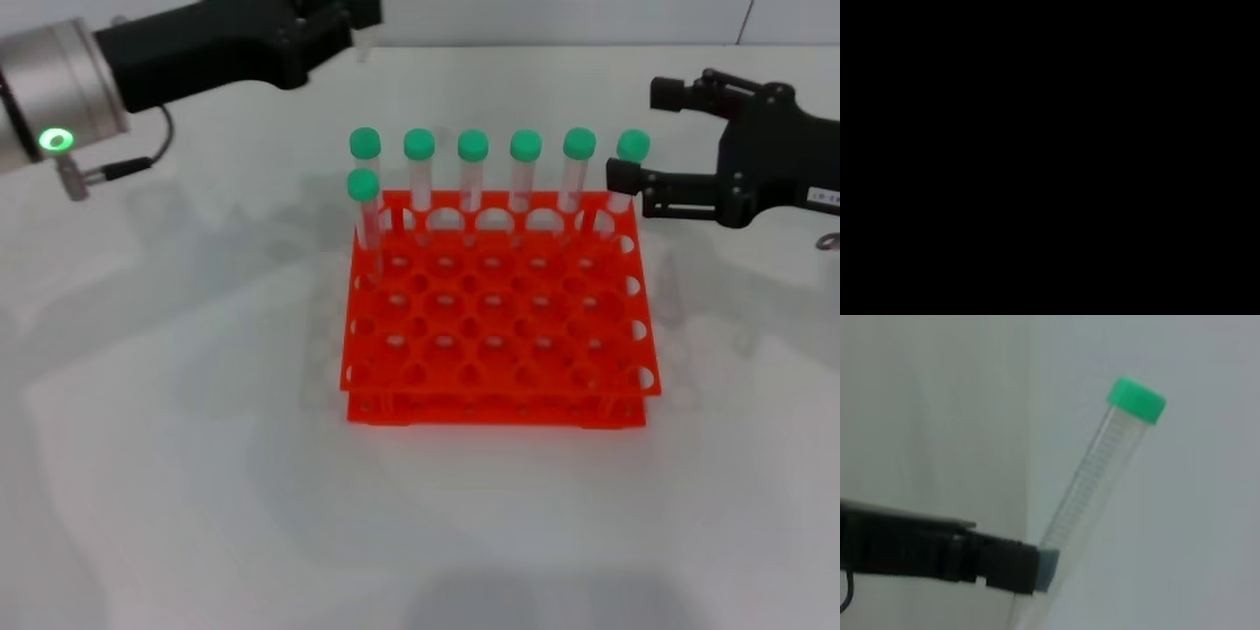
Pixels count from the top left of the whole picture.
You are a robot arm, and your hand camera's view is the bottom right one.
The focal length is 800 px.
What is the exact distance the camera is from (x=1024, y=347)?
44.31 inches

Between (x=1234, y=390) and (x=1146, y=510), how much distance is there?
142 mm

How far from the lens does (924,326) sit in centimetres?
138.9

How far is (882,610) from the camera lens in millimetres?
1660

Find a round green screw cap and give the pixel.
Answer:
[1137,400]

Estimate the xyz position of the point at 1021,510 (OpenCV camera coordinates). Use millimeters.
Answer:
(-41, 55, 1150)

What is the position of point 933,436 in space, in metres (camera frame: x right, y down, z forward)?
(-0.201, -0.062, 1.386)

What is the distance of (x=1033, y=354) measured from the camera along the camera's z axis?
880 mm

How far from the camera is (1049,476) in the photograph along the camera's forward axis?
859mm

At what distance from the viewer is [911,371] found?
4.739ft

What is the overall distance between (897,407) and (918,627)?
0.42m

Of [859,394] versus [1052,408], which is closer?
[1052,408]

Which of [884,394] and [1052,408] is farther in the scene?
[884,394]

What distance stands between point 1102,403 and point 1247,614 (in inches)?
9.87

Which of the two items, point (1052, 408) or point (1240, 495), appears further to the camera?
point (1052, 408)

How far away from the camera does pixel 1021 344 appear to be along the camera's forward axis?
1.13 meters

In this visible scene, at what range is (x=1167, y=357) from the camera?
696mm

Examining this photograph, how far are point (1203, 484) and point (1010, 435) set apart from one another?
53.8 cm
